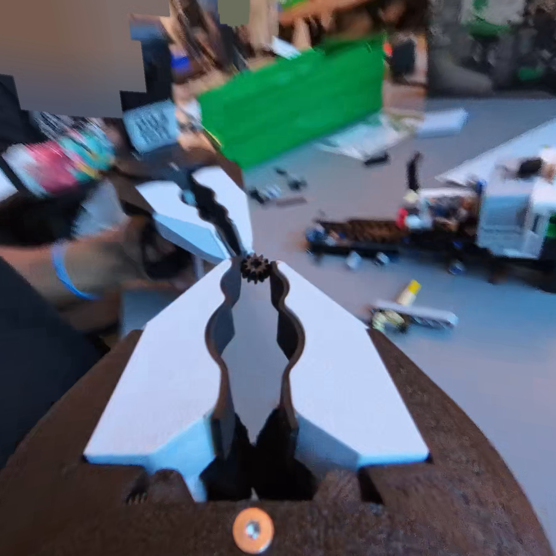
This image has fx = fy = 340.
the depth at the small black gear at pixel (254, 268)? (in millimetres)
143
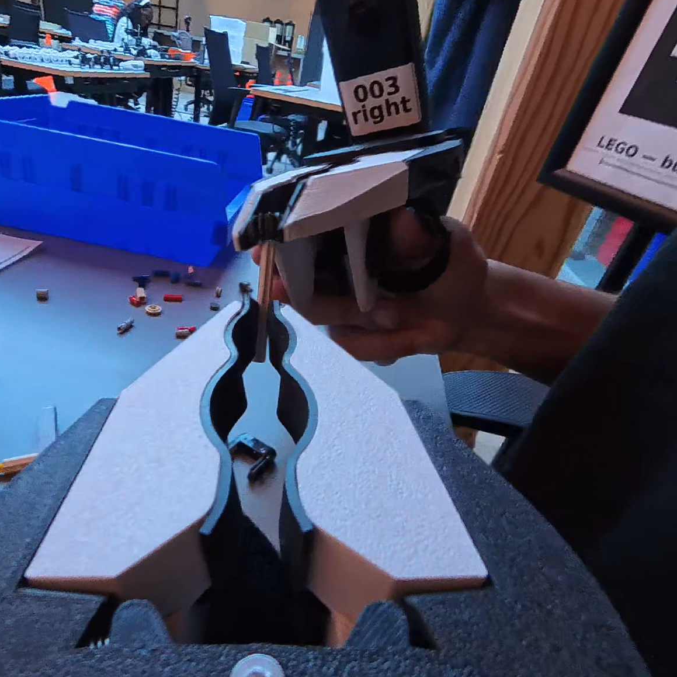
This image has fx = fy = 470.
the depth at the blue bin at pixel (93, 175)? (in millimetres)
407
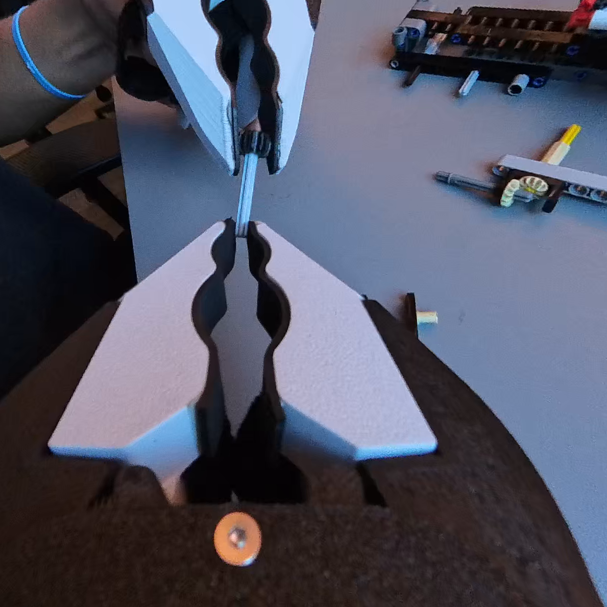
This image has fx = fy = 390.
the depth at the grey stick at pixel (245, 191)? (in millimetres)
139
